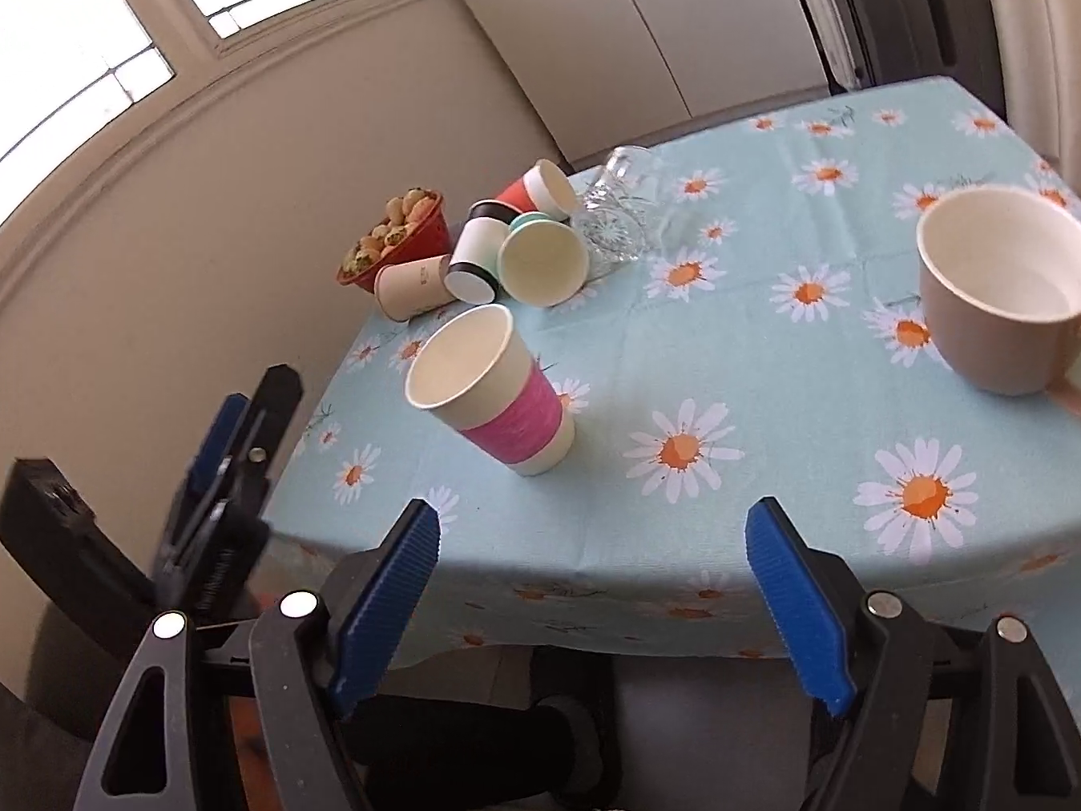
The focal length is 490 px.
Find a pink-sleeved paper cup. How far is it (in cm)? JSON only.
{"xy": [485, 375], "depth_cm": 24.1}
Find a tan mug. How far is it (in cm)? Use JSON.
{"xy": [984, 231], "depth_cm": 18.3}
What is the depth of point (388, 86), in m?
1.020
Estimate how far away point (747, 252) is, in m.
0.343
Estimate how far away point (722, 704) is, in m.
0.491
